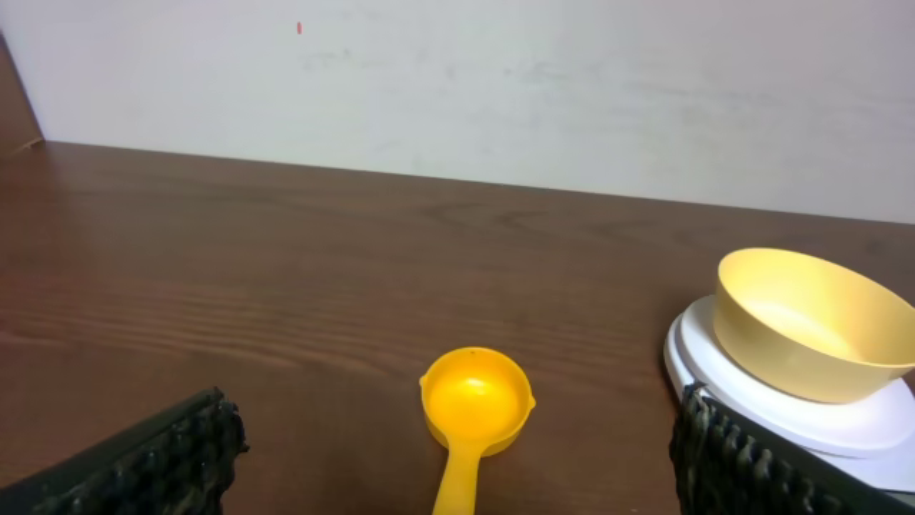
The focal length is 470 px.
To move the pale-yellow bowl @ (815, 328) farther from the middle of the picture, which way would it have to go, left or right?

right

Turning the picture 90 degrees anticlockwise into portrait, which half would hold the pale-yellow bowl @ (815, 328), the top or bottom?

top

